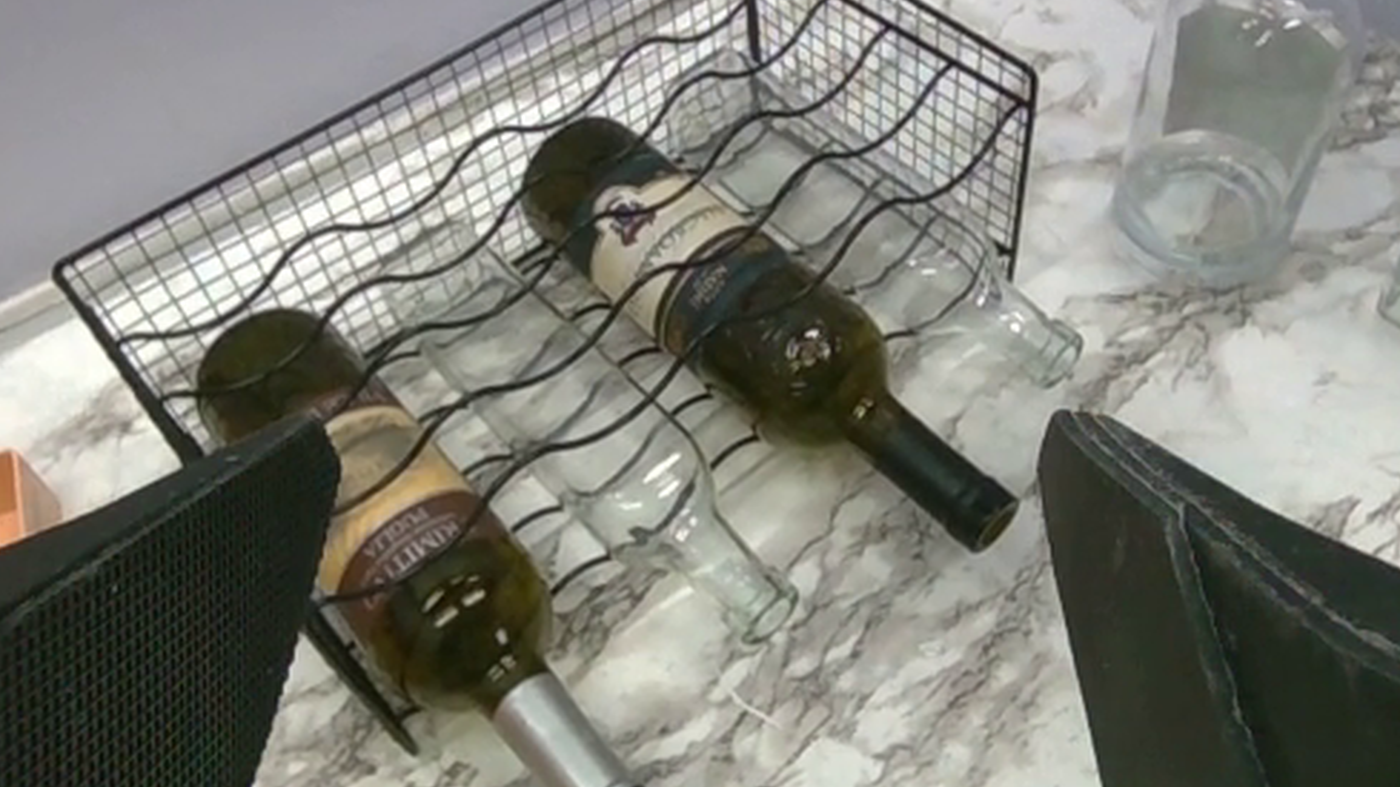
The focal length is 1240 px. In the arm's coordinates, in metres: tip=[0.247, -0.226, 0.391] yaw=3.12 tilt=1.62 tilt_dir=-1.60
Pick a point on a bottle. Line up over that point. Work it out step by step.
Bottle: at (450, 625)
Spot straight below the gripper: below the image
Error right in the image ~ -0.113 m
Error up in the image ~ 0.140 m
Image right, in the arm's axes = (cos(yaw), sin(yaw)) = (cos(3.12), sin(3.12)) = (-1.000, 0.022)
Image up, in the arm's axes = (-sin(yaw), cos(yaw)) = (-0.022, -1.000)
Move = error right * image right + error up * image up = -0.113 * (-1.000, 0.022) + 0.140 * (-0.022, -1.000) = (0.110, -0.142) m
New position = tip + move = (0.247, -0.226) + (0.110, -0.142) = (0.357, -0.368) m
Distance to move = sqrt(0.110**2 + (-0.142)**2) = 0.180 m
Lined up before the move (within 0.02 m)? 0.180 >= 0.02, so no
